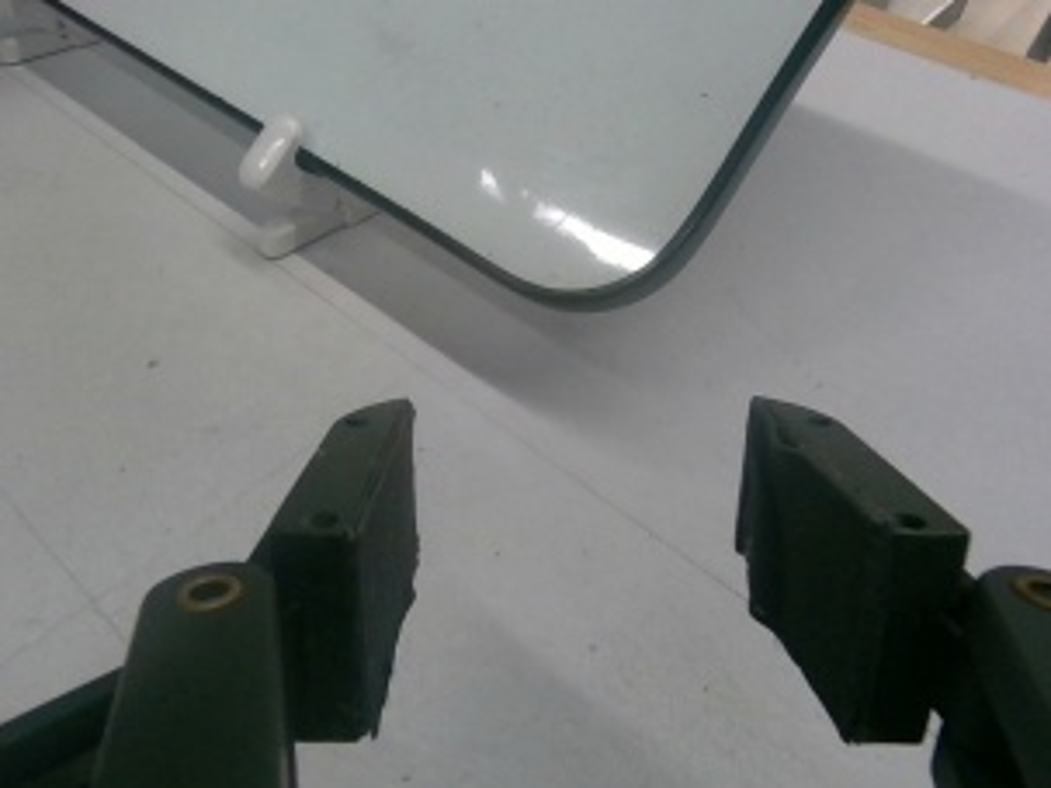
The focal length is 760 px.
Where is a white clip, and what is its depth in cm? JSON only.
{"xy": [320, 210], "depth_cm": 22.6}
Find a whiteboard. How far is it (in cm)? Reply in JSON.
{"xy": [546, 126], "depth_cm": 18.0}
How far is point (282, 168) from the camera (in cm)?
20.6
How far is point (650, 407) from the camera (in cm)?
19.7
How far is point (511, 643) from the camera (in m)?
0.153
